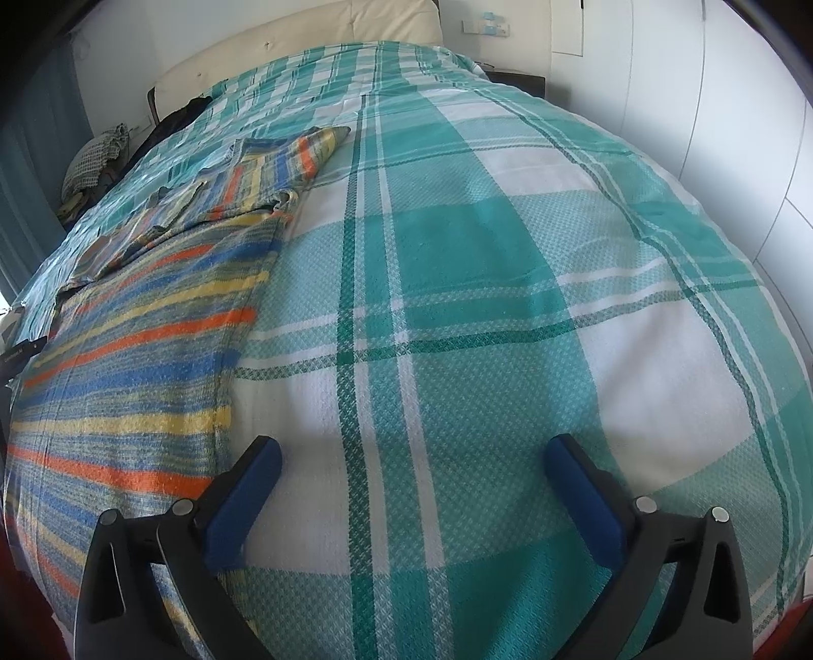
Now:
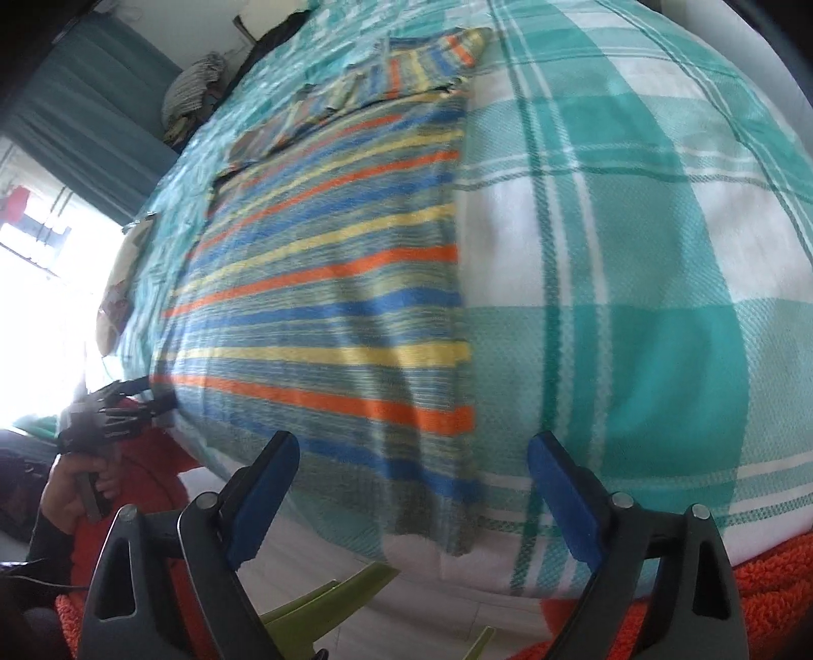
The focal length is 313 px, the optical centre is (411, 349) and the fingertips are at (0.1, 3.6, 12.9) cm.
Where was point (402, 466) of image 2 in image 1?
out of view
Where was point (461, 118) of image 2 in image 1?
[272, 252]
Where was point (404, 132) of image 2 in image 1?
[203, 273]
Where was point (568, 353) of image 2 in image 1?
[387, 637]
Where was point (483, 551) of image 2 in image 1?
out of view
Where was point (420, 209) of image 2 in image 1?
[192, 412]
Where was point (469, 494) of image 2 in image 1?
out of view
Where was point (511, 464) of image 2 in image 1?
out of view
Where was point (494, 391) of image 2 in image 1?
out of view
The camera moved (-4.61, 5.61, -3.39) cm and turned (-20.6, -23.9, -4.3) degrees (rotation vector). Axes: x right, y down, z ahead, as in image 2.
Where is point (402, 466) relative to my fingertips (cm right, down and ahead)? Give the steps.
Same point in image 1: out of view, so can't triangulate
Depth ~ 13.6 cm
Right of the camera ~ -0.4 cm
Down from the camera ~ 5.4 cm
Offset = (right, down, depth) - fingertips = (-0.4, 5.4, 13.6) - (0.1, 3.6, 12.9) = (-0.5, 1.8, 0.7) cm
Between the fingers? no
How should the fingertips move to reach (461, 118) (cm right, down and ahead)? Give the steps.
Same point in image 1: (272, 252)
Lens distortion: too large to triangulate
Depth ~ 19.0 cm
Right of the camera ~ 3.8 cm
Down from the camera ~ -17.8 cm
Offset = (right, down, depth) - fingertips = (3.8, -17.8, 19.0) - (0.1, 3.6, 12.9) = (3.7, -21.4, 6.1) cm
Between the fingers? no
